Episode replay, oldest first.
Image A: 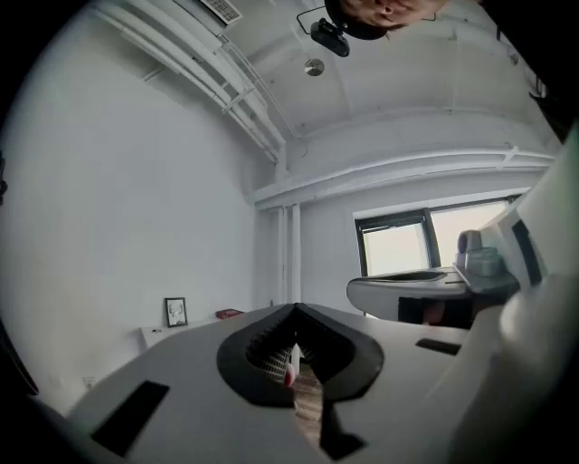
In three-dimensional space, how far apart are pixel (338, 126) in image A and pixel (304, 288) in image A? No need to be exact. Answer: Roughly 2.3 metres.
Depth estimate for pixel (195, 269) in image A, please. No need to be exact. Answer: 1.0 metres.
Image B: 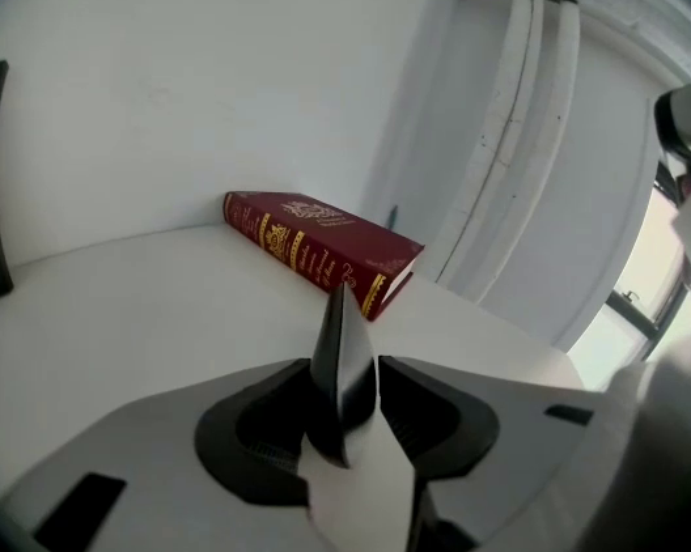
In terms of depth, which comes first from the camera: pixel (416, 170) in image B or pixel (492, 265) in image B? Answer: Should be pixel (492, 265) in image B.
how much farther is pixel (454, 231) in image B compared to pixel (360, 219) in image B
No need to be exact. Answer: Close to 0.3 metres.
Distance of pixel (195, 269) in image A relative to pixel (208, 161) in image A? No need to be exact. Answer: 1.0 metres
